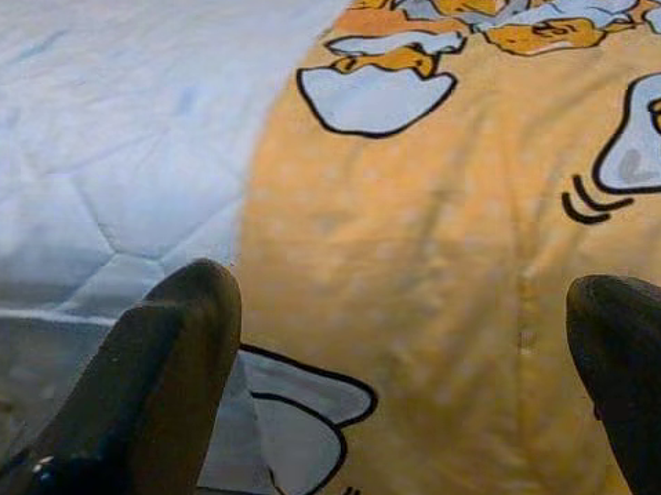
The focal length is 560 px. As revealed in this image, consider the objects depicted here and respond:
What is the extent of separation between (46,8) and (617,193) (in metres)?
0.848

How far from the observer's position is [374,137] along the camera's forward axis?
41.3 centimetres

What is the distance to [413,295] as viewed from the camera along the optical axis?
0.354m

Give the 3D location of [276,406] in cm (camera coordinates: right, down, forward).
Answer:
(-3.8, 11.4, 40.7)

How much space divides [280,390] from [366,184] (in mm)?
156

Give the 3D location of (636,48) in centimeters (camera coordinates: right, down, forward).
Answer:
(28.5, -18.5, 50.4)

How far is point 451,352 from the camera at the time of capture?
357 mm

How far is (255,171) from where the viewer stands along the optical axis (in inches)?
16.19

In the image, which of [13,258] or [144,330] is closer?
[144,330]

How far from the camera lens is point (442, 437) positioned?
382mm

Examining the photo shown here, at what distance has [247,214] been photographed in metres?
0.396

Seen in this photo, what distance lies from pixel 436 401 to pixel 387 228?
12.0 cm

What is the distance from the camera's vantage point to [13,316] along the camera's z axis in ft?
1.400

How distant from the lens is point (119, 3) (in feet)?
2.782

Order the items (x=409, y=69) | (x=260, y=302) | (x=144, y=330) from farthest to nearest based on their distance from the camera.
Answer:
1. (x=409, y=69)
2. (x=260, y=302)
3. (x=144, y=330)

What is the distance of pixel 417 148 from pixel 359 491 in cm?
26.3

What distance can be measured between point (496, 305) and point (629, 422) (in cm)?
27.0

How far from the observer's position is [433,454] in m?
0.391

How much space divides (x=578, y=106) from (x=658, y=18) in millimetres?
273

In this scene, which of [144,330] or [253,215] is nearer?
[144,330]

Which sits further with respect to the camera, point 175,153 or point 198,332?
point 175,153

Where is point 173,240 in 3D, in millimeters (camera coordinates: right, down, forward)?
(-112, -5, 406)

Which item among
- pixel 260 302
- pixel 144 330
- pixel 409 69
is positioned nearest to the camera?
pixel 144 330
